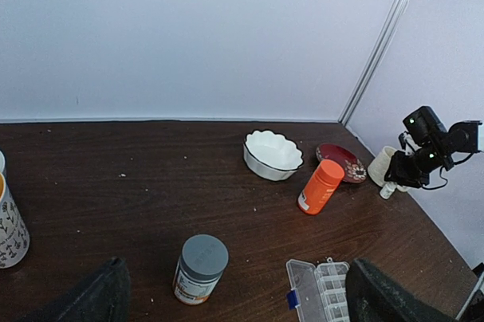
**Question:** The labelled bottle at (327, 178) is the target. Which way does the lid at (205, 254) have to move in the image to reach it, right or left?
**Answer:** right

**Question:** Is the labelled bottle down or up from the lid, going by the image?
**Answer:** up

